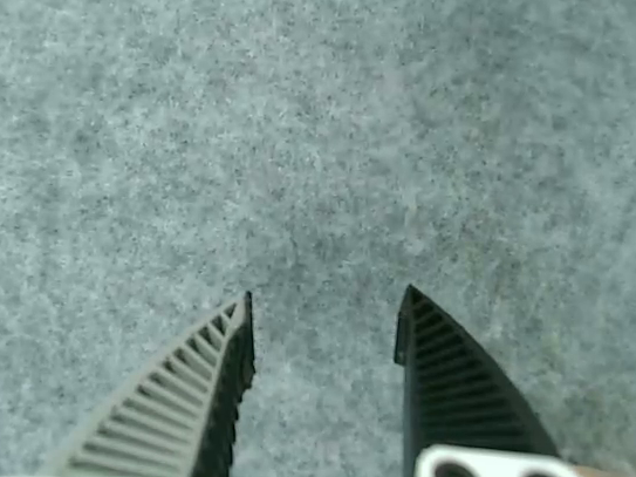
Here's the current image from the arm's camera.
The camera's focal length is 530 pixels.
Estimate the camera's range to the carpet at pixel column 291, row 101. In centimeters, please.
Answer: 15.9cm
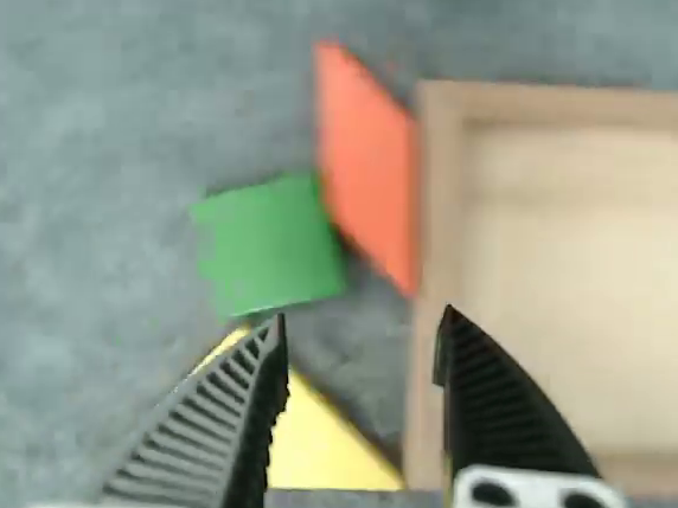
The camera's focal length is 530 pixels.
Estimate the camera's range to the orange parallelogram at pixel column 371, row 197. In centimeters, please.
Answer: 15.1cm
